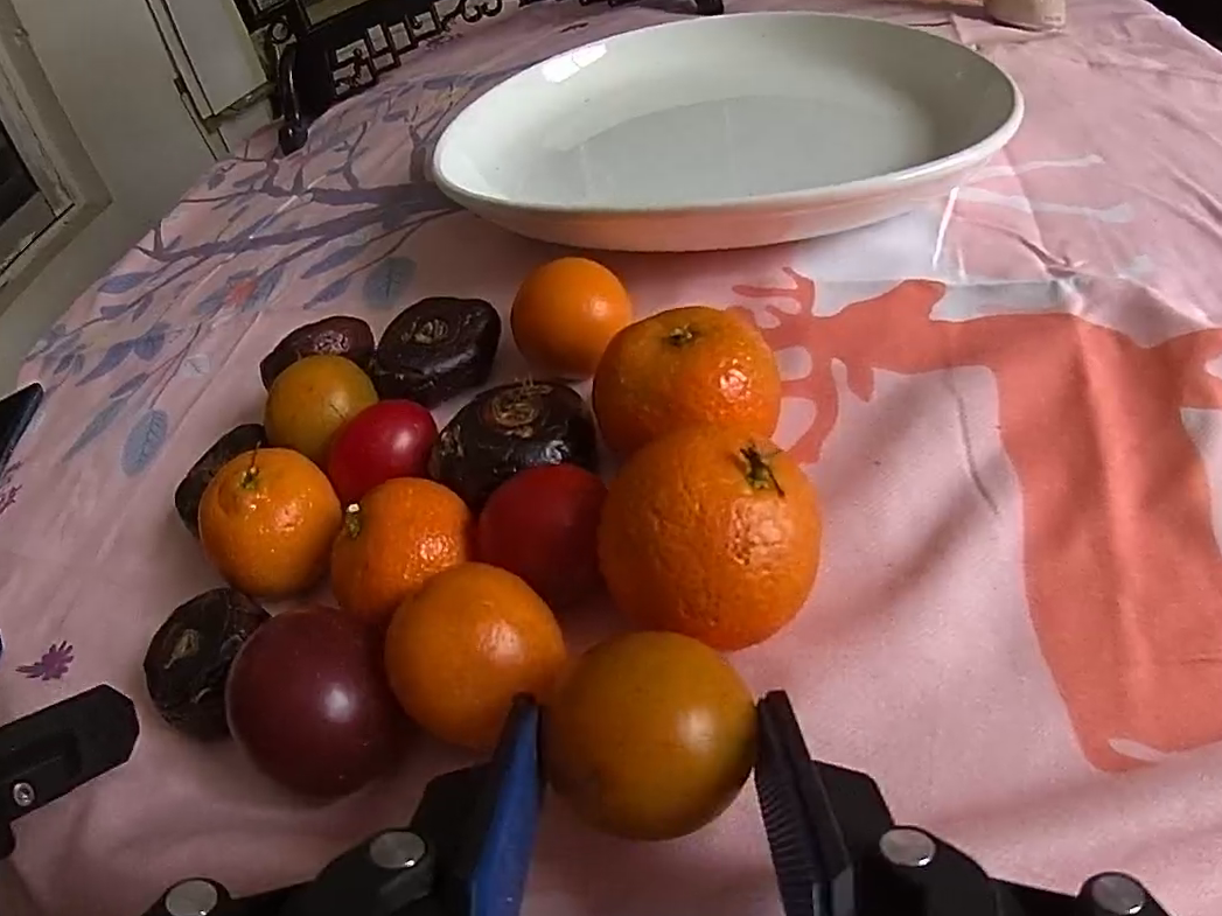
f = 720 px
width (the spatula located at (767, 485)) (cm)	Not in frame.
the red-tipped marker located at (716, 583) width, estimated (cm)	Not in the image.
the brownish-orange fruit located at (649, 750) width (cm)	3
